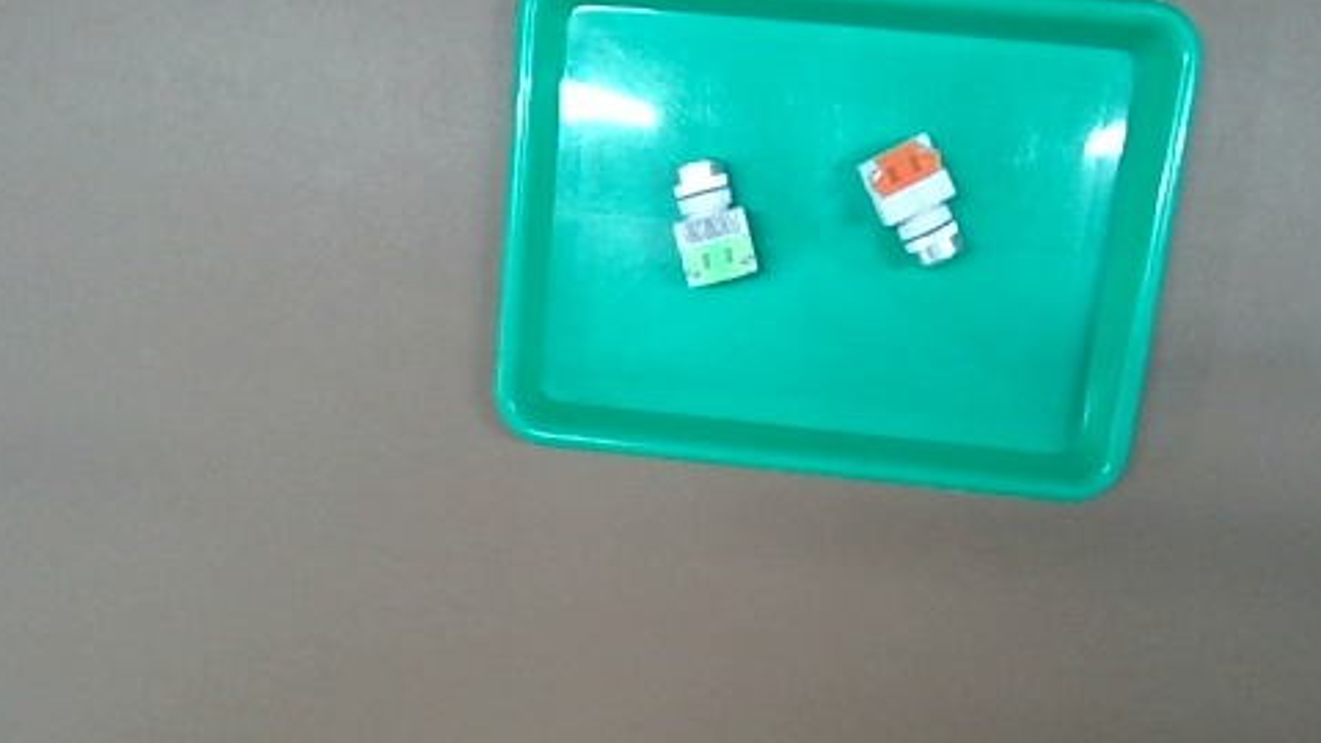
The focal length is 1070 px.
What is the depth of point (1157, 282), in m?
0.54
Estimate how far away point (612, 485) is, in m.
0.61
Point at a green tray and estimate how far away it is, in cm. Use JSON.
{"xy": [983, 370], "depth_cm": 57.9}
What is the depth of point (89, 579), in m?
0.65
